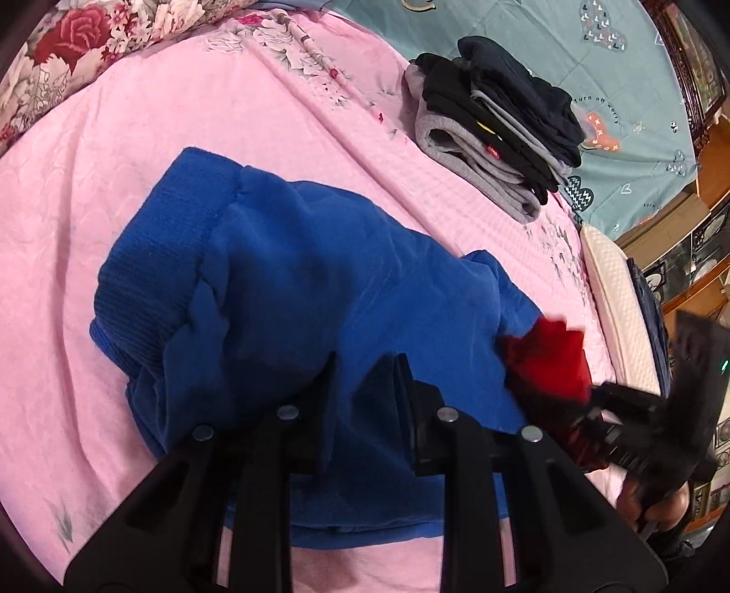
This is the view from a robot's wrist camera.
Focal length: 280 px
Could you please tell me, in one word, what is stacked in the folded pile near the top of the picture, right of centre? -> Clothes
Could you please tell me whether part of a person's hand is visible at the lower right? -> Yes, part of a hand can be seen at the lower right.
What's the distance between pixel (547, 131) and the blue pants located at (297, 274)? -> 15 inches.
How much distance separates the camera from pixel (386, 69)? -> 14 inches.
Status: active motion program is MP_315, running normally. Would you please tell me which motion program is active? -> It is MP_315.
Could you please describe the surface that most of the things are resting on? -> They are resting on a pink fabric cover with a floral pattern.
Determine the distance from pixel (173, 388) to pixel (386, 69). -> 19 inches.
